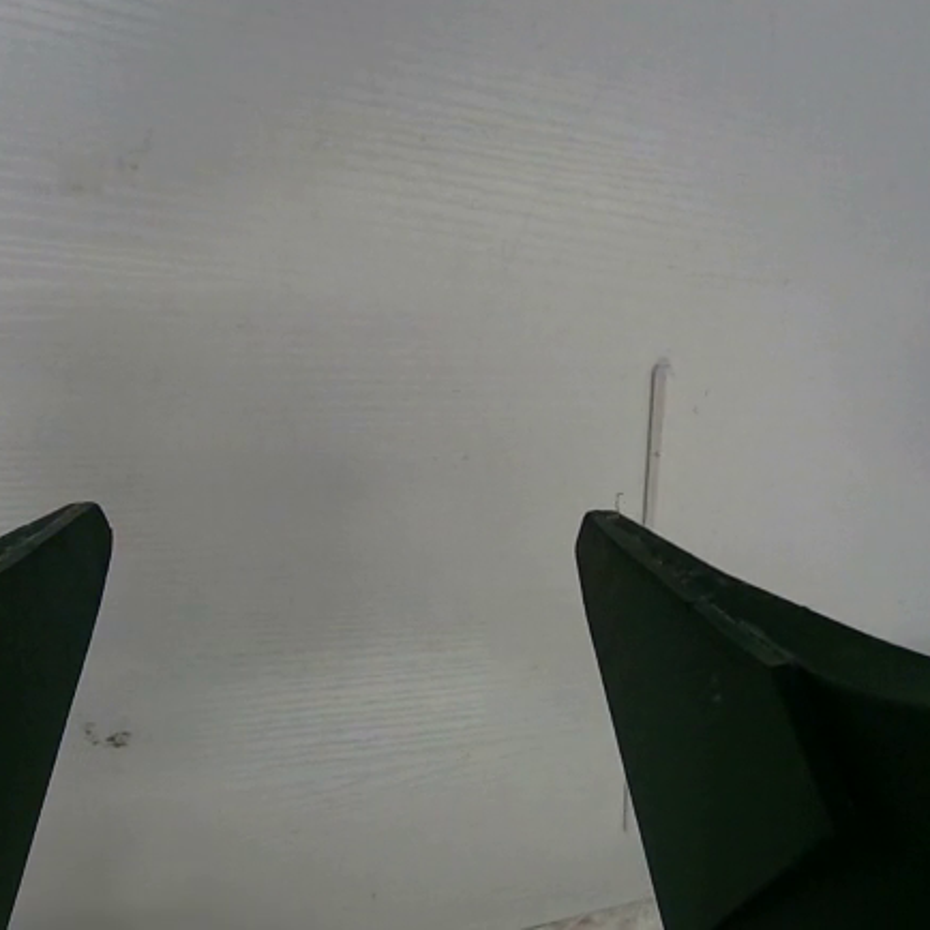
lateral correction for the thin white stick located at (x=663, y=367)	right
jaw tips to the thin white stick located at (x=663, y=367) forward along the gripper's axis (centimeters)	13.7
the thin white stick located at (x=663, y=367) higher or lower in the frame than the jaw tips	higher
